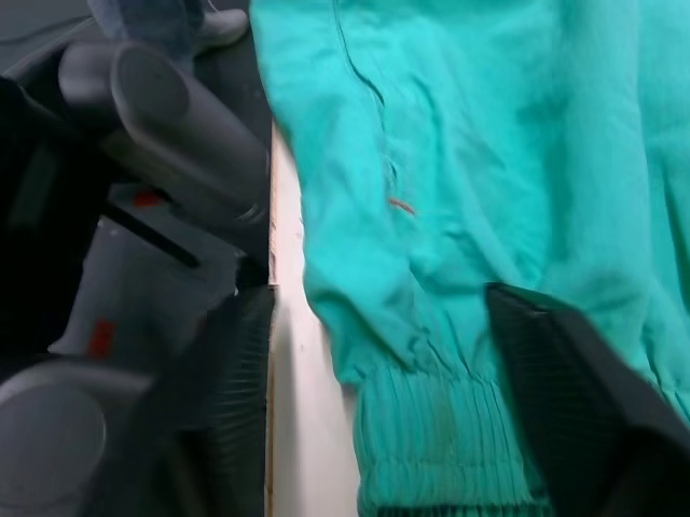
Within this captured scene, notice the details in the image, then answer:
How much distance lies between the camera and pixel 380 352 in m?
0.096

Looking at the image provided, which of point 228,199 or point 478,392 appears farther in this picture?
point 228,199

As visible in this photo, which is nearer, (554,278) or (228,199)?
(554,278)

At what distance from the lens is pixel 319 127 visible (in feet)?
0.416

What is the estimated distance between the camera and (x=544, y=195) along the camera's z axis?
115 mm

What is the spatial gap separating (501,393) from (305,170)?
77 millimetres

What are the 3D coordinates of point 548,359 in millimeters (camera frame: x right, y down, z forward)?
(37, 17, 75)

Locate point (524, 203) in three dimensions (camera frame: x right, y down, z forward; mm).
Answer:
(50, -16, 117)

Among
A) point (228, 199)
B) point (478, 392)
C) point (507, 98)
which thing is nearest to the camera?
point (478, 392)

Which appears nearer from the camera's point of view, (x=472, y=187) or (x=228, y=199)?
(x=472, y=187)

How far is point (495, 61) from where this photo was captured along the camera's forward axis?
0.463 ft

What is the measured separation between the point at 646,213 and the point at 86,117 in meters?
0.329

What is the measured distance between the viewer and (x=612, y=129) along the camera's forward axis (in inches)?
4.32

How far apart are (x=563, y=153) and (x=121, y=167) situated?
1.063 ft

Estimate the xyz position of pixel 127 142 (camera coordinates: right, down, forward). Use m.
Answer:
(-0.159, -0.088, 0.310)

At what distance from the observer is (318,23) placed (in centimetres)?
14.8

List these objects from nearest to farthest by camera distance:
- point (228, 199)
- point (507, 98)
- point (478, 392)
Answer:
1. point (478, 392)
2. point (507, 98)
3. point (228, 199)

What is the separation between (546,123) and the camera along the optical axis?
0.124 meters

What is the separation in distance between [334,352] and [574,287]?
58 mm

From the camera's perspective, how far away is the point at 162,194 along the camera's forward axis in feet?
1.240

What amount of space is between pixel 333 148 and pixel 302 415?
0.071m

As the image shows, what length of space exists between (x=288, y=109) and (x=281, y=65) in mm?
19

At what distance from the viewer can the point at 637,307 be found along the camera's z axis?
0.309ft
